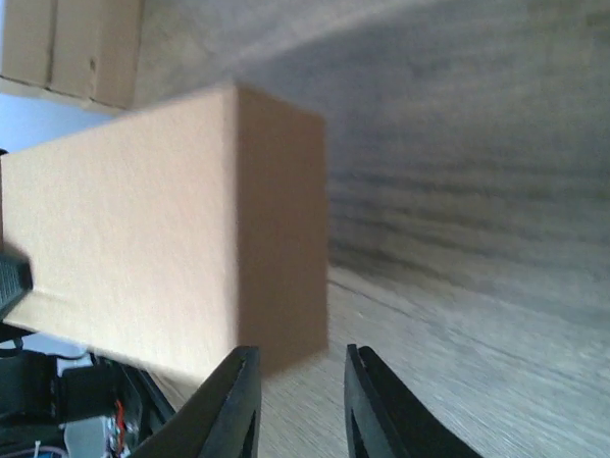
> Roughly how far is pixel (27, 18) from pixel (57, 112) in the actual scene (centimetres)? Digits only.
20.2
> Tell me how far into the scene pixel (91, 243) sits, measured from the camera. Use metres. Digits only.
0.158
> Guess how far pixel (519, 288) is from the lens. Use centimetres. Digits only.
15.1
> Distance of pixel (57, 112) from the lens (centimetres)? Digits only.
66.7
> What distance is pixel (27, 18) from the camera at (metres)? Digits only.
0.490
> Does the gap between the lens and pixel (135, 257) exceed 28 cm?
No
